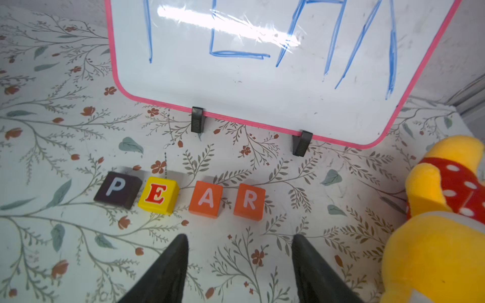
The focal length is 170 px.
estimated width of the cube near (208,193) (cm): 2.9
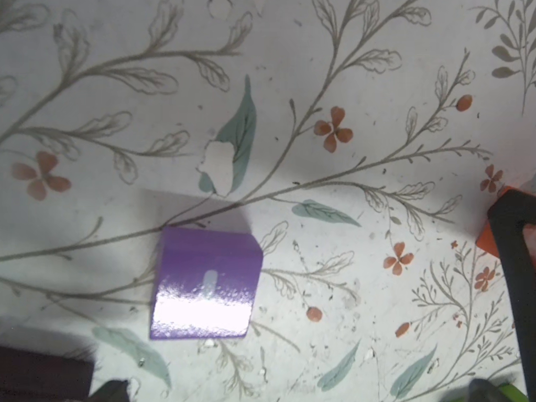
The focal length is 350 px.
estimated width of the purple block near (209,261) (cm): 2.9
